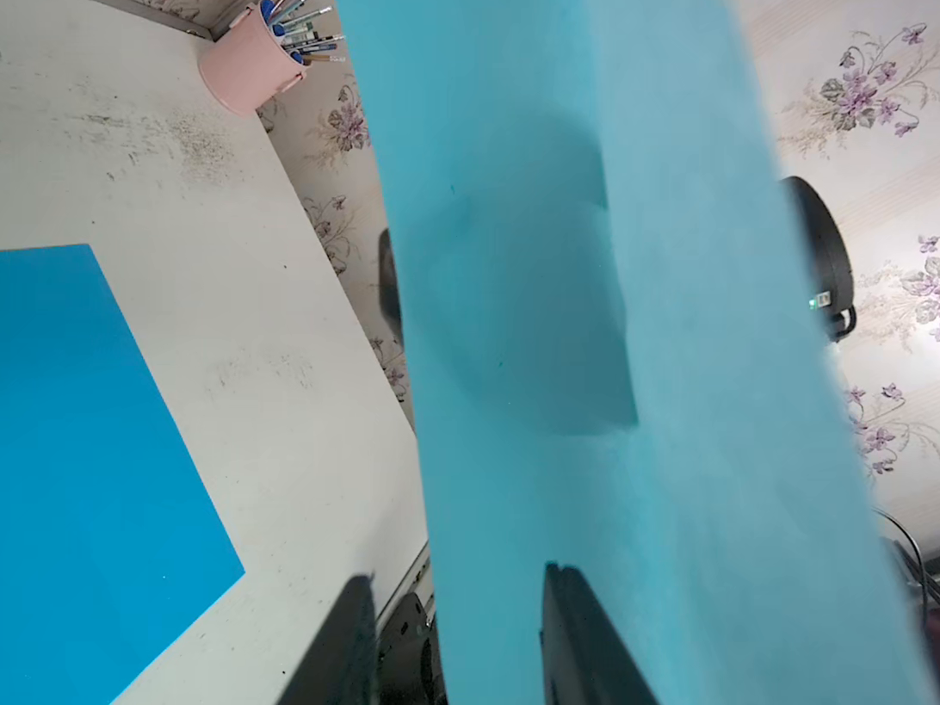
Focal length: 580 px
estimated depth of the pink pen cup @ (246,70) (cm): 75.8
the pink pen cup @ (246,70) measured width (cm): 11.3
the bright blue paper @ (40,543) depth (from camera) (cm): 37.6
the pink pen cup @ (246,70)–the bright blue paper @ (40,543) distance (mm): 561
